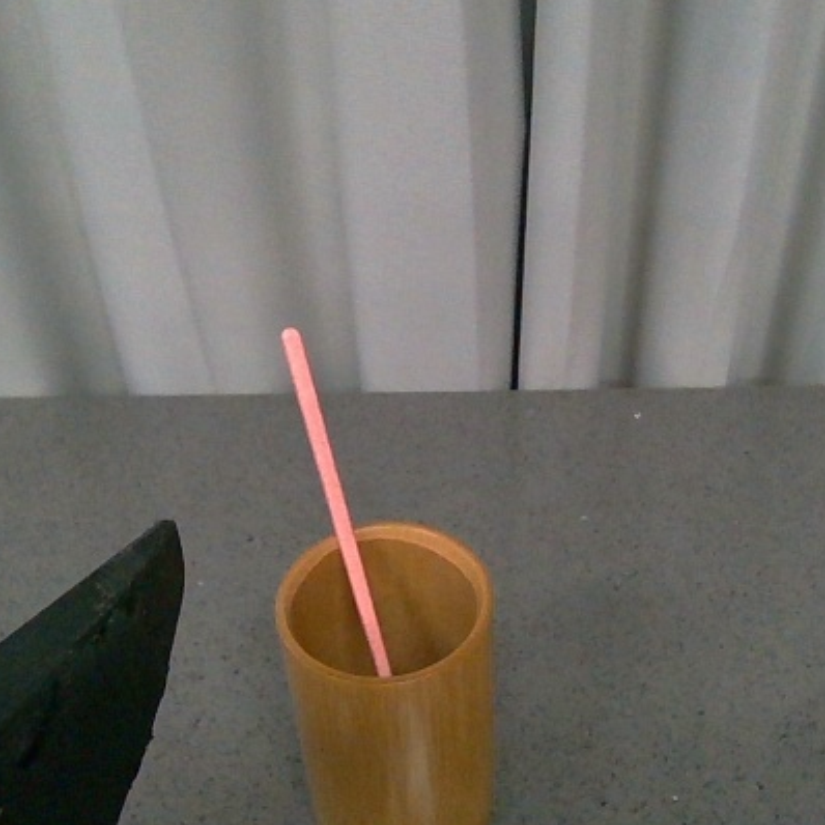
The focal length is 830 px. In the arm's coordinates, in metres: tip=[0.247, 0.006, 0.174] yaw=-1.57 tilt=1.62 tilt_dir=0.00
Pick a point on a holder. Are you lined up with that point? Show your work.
Holder: pixel (388, 707)
Going straight down, the gripper lands: below the picture
Gap right in the picture ≈ -0.030 m
Gap up in the picture ≈ 0.114 m
Picture right, in the arm's axes = (cos(yaw), sin(yaw)) = (cos(-1.57), sin(-1.57)) = (0.001, -1.000)
Picture up, in the arm's axes = (-sin(yaw), cos(yaw)) = (1.000, 0.001)
Move = gap right · picture right + gap up · picture up = -0.030 · (0.001, -1.000) + 0.114 · (1.000, 0.001) = (0.114, 0.030) m
Goal = tip + move = (0.247, 0.006) + (0.114, 0.030) = (0.361, 0.036) m
Length of the move = √(0.114² + 0.030²) = 0.118 m
Lined up (within 0.02 m)? 0.118 ≥ 0.02, so no
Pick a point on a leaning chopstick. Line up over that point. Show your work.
Leaning chopstick: pixel (332, 494)
Going straight down, the gripper lands: below the picture
Gap right in the picture ≈ -0.055 m
Gap up in the picture ≈ 0.187 m
Picture right, in the arm's axes = (cos(yaw), sin(yaw)) = (cos(-1.57), sin(-1.57)) = (0.001, -1.000)
Picture up, in the arm's axes = (-sin(yaw), cos(yaw)) = (1.000, 0.001)
Move = gap right · picture right + gap up · picture up = -0.055 · (0.001, -1.000) + 0.187 · (1.000, 0.001) = (0.187, 0.055) m
Goal = tip + move = (0.247, 0.006) + (0.187, 0.055) = (0.434, 0.061) m
Length of the move = √(0.187² + 0.055²) = 0.195 m
Lined up before moving (within 0.02 m)? 0.195 ≥ 0.02, so no
